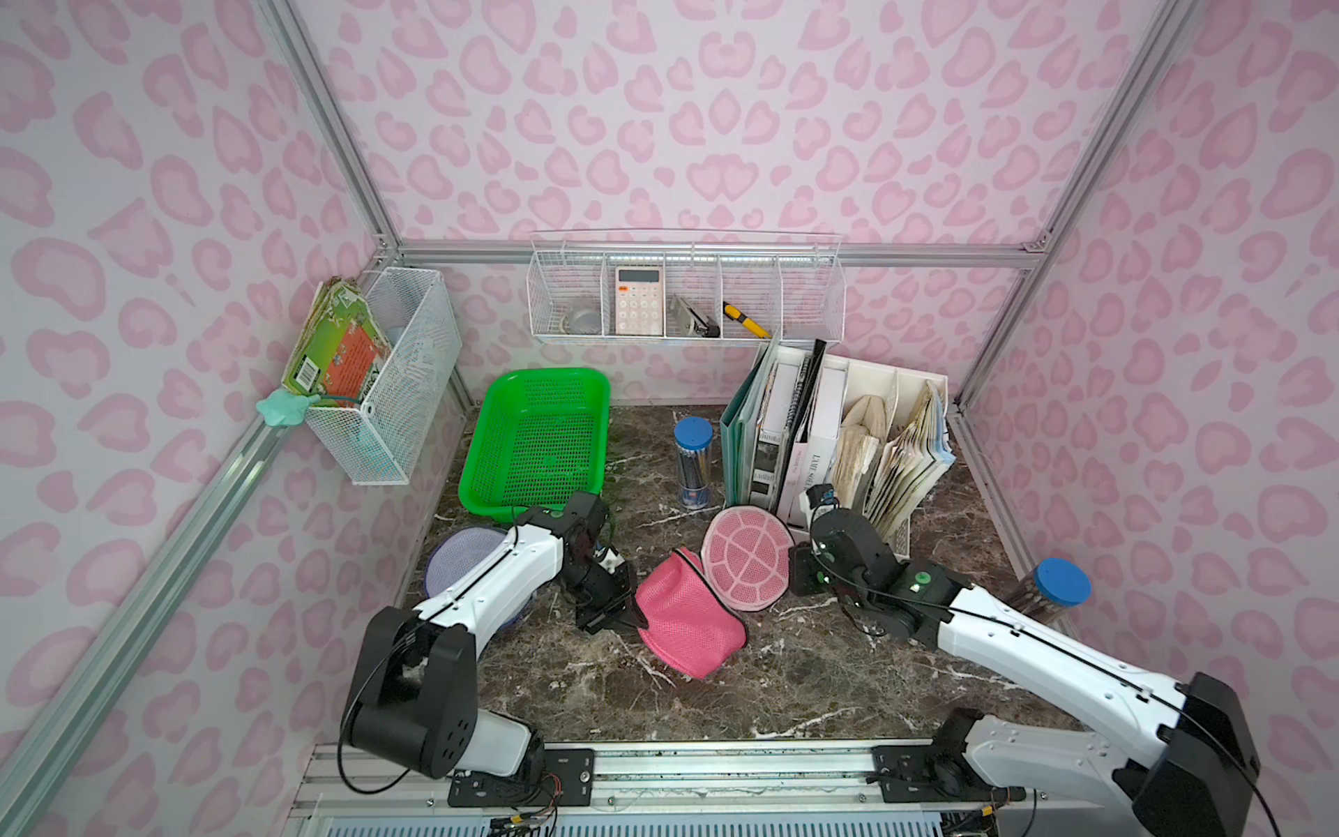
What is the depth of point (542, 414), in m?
1.210
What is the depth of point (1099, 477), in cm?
88.9
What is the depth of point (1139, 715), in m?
0.419
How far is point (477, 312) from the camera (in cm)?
108.6
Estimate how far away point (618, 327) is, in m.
0.975
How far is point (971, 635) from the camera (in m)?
0.506
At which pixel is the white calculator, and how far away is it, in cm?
(638, 292), 96.1 cm
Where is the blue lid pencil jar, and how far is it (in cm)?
(694, 435), 90.7 cm
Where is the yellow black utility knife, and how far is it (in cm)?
(729, 310), 100.4 cm
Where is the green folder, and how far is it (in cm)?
(739, 420), 76.4 cm
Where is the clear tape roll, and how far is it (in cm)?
(580, 321), 94.5 cm
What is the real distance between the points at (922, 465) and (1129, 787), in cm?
44.2
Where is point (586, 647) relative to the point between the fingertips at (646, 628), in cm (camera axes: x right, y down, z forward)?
-10.7, 5.7, 7.3
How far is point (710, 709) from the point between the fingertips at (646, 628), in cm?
16.4
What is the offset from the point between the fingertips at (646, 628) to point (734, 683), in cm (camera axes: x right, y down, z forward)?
13.7, 10.1, 3.8
